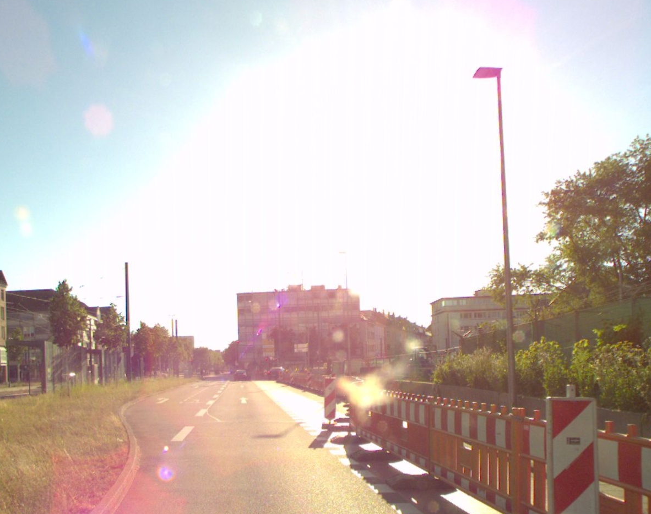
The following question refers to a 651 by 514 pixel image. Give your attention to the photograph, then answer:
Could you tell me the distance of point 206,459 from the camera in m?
8.37

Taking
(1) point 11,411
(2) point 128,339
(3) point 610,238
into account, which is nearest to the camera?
(1) point 11,411

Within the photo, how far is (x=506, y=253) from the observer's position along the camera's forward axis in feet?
46.6

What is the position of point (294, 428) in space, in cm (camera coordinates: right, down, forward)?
(-81, 431, 1321)

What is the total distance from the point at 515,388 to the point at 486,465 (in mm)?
8786

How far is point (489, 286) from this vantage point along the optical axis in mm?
56455

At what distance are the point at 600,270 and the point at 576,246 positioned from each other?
3306 mm

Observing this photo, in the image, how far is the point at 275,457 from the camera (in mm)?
8794

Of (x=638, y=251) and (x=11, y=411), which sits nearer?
(x=11, y=411)

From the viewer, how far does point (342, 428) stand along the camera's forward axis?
13.1m

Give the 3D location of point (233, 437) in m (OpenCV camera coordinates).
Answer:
(-2.04, 3.93, 11.26)

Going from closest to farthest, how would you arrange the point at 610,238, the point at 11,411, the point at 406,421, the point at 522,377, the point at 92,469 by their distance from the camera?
the point at 92,469 → the point at 406,421 → the point at 522,377 → the point at 11,411 → the point at 610,238

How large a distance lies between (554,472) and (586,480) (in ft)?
0.64

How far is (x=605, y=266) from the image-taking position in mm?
59179

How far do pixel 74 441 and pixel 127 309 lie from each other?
32.1m

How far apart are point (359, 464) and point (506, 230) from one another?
811 centimetres

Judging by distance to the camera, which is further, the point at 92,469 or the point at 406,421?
the point at 406,421

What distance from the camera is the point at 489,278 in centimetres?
5881

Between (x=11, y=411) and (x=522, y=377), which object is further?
(x=11, y=411)

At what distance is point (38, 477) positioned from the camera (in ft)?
20.0

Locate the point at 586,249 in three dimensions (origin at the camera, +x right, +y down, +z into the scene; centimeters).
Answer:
(2341, -12, 5530)

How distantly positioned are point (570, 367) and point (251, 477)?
7.93m

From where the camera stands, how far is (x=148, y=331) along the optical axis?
143 ft
